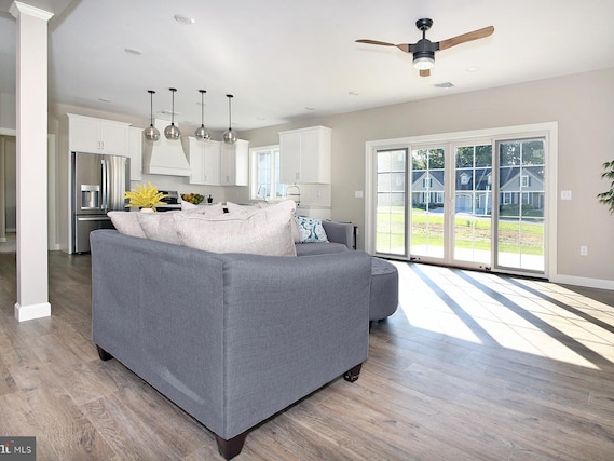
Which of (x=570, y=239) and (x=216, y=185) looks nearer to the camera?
(x=570, y=239)

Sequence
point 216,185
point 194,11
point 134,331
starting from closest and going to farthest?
point 134,331 < point 194,11 < point 216,185

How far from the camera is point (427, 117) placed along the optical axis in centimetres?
584

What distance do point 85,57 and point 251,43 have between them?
83.2 inches

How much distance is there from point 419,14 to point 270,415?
11.0 ft

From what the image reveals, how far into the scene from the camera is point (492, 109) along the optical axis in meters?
5.22

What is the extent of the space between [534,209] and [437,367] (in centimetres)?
376

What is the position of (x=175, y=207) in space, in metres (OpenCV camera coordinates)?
(-2.53, -0.44, 7.19)

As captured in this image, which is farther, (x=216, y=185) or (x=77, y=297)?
(x=216, y=185)

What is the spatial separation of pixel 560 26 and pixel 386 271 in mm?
2840

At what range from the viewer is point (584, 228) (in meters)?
4.58

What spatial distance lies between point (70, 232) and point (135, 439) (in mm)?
6079

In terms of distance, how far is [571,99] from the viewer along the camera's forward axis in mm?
4626

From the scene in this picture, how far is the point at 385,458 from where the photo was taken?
1390 millimetres

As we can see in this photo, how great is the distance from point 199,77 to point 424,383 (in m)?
4.59

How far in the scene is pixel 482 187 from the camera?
17.8 ft

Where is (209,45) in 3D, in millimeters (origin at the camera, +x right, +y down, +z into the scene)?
(-1027, -1951, 3961)

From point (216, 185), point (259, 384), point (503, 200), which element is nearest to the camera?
point (259, 384)

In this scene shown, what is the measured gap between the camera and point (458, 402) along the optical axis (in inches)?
71.0

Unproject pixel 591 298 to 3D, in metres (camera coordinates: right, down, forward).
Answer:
(2.98, 0.71, 3.93)

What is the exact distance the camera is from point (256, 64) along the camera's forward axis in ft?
14.7

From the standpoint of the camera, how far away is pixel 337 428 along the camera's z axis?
1.58 metres

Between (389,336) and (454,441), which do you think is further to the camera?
(389,336)
